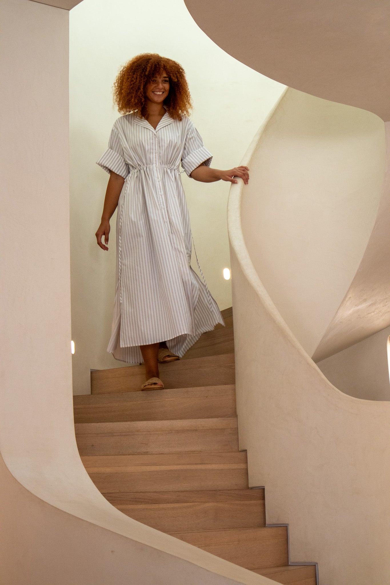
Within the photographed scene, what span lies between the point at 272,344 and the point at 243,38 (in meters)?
1.30

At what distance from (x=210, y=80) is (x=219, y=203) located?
99cm

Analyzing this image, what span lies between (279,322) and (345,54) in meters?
1.15

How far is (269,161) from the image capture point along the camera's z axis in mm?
3609

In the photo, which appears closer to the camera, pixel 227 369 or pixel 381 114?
pixel 381 114

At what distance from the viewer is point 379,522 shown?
2.43 m

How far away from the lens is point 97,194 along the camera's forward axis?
4.24 meters

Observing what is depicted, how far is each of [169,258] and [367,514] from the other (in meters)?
1.57

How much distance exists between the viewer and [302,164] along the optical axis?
144 inches

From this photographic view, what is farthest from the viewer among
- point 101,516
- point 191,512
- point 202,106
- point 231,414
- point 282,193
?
point 202,106

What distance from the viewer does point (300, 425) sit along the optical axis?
255cm

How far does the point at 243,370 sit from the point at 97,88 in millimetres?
2645

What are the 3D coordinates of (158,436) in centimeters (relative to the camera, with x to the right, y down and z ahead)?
(-17, 67, 274)

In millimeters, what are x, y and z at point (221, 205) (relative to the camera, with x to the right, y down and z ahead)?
(206, -683, 4633)

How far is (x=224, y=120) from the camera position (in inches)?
185

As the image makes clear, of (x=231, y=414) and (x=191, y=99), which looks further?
(x=191, y=99)

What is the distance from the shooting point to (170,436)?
274 cm

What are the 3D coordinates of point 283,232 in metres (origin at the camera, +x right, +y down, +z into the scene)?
(0.54, -0.37, 3.63)

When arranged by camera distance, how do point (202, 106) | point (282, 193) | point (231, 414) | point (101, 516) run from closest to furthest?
point (101, 516) < point (231, 414) < point (282, 193) < point (202, 106)

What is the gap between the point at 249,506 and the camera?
2.50m

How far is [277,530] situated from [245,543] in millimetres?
202

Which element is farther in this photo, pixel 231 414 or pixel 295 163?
pixel 295 163

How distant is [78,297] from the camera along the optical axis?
403cm
